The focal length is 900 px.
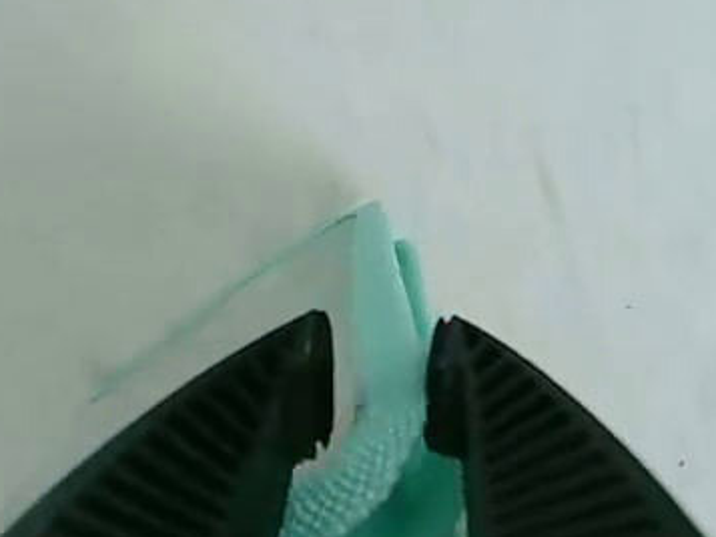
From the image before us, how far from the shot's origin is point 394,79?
0.300 metres

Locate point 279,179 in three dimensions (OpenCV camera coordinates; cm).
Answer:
(-2.7, -3.1, 31.2)

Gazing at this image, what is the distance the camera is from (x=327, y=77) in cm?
30.7

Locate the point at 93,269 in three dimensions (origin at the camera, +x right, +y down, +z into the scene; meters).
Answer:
(-0.096, 0.000, 0.331)

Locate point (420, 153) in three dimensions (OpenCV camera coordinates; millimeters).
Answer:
(21, -38, 296)

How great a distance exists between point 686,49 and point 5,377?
0.263 m

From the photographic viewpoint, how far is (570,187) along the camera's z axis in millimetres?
284

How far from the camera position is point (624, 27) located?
11.09 inches

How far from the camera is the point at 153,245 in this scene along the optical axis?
0.326m

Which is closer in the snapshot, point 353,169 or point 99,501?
point 99,501

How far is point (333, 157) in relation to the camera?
305 mm

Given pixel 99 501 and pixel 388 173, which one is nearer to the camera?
pixel 99 501

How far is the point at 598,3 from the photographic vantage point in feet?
0.930

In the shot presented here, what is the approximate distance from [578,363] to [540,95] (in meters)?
0.086

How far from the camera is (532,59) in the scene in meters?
0.288

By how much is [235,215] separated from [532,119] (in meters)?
0.108

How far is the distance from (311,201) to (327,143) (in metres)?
0.021

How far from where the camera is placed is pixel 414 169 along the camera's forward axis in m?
0.297

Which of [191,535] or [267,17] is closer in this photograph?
[191,535]

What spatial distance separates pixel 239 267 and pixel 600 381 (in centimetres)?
12.7

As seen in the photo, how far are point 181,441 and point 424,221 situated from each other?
19.3 cm
